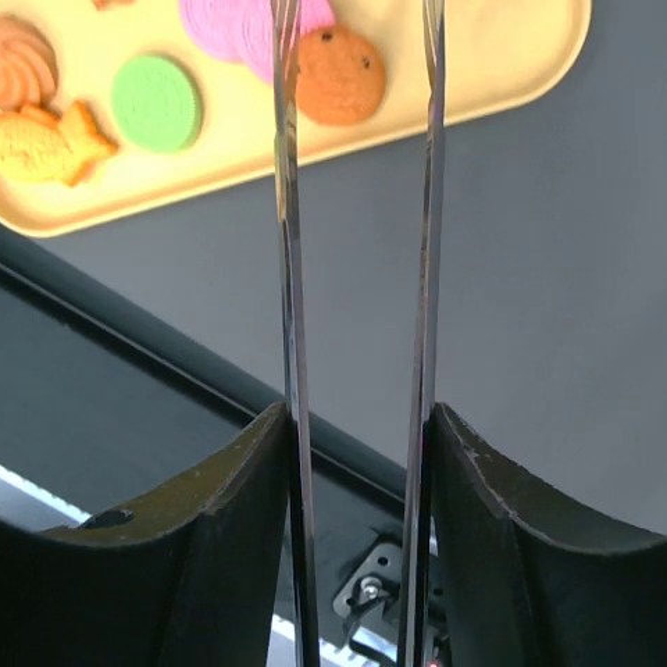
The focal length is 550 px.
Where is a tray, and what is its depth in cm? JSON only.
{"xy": [510, 47], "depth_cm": 23.5}
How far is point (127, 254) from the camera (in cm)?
29.5
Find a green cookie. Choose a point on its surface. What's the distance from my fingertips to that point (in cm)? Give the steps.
Where the fingertips would meet: pixel (360, 412), depth: about 14.9 cm
Green cookie: pixel (156, 100), depth: about 25.4 cm
Ahead = object depth - fingertip depth = 25.4 - 14.9 = 10.5 cm
Right of the fingertips: about -9.9 cm
Down from the fingertips: about -13.2 cm
Straight-line distance = sqrt(ahead^2 + right^2 + down^2) = sqrt(10.5^2 + (-9.9)^2 + (-13.2)^2) = 19.6 cm
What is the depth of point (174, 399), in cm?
32.4
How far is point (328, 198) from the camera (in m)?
0.271
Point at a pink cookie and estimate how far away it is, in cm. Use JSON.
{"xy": [260, 38], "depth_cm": 23.7}
